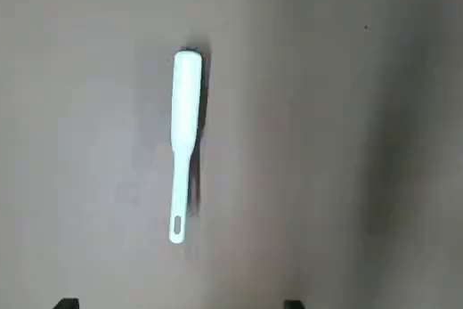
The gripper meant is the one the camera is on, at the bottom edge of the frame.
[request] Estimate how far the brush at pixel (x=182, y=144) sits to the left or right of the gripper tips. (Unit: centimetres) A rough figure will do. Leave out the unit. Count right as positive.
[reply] -3
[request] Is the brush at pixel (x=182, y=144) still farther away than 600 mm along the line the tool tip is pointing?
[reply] no
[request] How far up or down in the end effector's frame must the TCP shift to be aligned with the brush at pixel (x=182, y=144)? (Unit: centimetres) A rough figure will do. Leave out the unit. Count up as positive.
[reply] 8
